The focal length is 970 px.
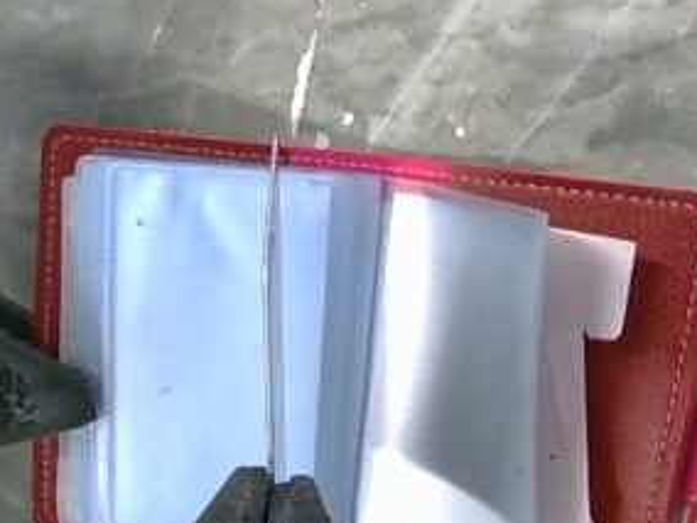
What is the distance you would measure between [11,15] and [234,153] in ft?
0.319

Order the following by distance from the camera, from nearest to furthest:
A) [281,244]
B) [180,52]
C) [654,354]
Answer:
[654,354] → [281,244] → [180,52]

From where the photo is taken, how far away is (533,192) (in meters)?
0.204

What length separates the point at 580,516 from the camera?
19.8 cm

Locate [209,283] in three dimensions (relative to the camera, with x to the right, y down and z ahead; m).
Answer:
(-0.032, 0.005, 0.222)

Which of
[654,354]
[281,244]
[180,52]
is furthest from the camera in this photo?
[180,52]

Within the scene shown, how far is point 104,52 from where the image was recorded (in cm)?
27.0

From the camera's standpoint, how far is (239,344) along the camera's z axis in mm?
220

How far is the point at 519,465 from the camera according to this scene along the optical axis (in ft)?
0.648

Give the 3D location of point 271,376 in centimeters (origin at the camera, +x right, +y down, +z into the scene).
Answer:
(-1.8, 2.6, 21.8)

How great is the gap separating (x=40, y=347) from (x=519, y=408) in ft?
0.396

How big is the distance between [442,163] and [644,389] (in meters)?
0.066

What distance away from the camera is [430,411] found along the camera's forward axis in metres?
0.207

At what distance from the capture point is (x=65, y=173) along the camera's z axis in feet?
0.818

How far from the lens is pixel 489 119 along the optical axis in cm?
21.3

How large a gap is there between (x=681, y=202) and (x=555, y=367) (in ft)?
0.131

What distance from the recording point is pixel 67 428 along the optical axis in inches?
8.97

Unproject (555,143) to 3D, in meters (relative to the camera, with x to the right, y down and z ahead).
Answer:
(0.043, -0.024, 0.206)

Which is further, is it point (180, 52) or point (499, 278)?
point (180, 52)

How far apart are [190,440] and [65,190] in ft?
0.227

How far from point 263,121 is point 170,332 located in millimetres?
58

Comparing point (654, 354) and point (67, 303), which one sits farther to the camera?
point (67, 303)
